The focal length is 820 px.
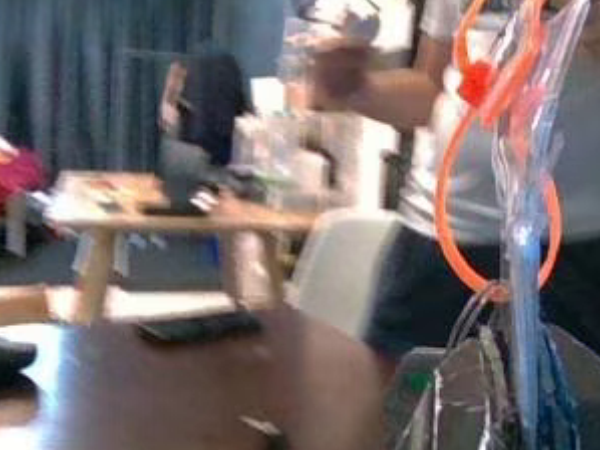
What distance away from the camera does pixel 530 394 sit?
0.086 metres

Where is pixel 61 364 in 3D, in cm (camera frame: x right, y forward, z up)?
(-27.7, 99.3, -16.4)

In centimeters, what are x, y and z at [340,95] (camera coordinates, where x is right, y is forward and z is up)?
(5.4, 101.8, 16.3)

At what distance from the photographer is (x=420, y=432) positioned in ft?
0.279

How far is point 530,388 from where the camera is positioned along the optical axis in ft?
0.283

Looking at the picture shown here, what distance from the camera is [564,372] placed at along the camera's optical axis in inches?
3.50

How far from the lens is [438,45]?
1.050 meters

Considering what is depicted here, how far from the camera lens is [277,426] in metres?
0.791

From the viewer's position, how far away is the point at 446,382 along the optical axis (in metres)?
0.091

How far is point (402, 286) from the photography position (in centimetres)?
104.2

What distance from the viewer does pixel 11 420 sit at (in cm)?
82.8

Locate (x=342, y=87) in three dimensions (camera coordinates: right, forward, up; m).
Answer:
(0.056, 1.014, 0.173)
